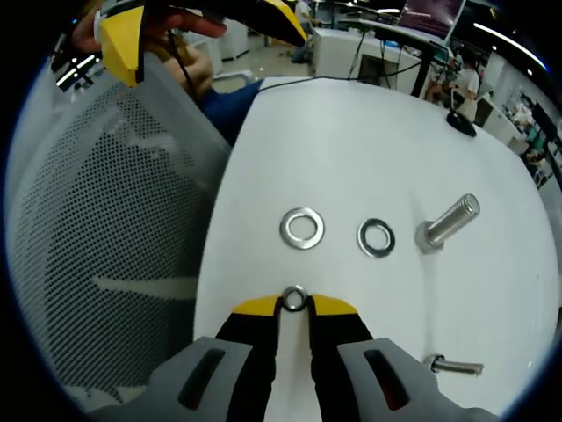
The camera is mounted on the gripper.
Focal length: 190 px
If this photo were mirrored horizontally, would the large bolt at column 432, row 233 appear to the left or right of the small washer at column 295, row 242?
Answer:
left
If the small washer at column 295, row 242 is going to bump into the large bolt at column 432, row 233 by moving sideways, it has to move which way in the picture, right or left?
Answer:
right
